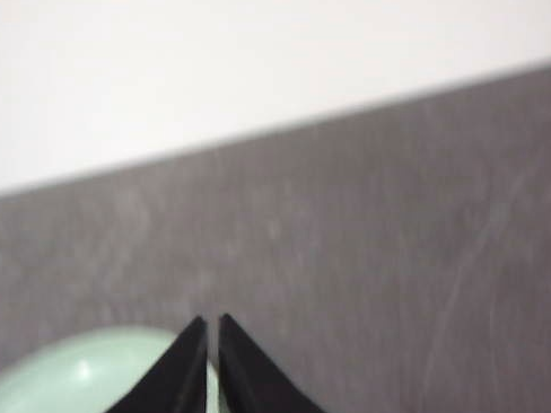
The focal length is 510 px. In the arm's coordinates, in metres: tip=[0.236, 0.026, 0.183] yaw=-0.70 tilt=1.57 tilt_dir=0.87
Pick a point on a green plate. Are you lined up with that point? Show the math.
Green plate: pixel (53, 410)
Spot straight below the gripper: below the image
Error right in the image ≈ -0.158 m
Error up in the image ≈ 0.169 m
Image right, in the arm's axes = (cos(yaw), sin(yaw)) = (cos(-0.70), sin(-0.70)) = (0.765, -0.644)
Image up, in the arm's axes = (-sin(yaw), cos(yaw)) = (0.644, 0.765)
Move = error right × image right + error up × image up = -0.158 × (0.765, -0.644) + 0.169 × (0.644, 0.765) = (-0.012, 0.231) m
Goal = tip + move = (0.236, 0.026) + (-0.012, 0.231) = (0.224, 0.257) m
Distance to move = √((-0.012)² + 0.231²) = 0.231 m
Lined up (within 0.02 m)? 0.231 ≥ 0.02, so no
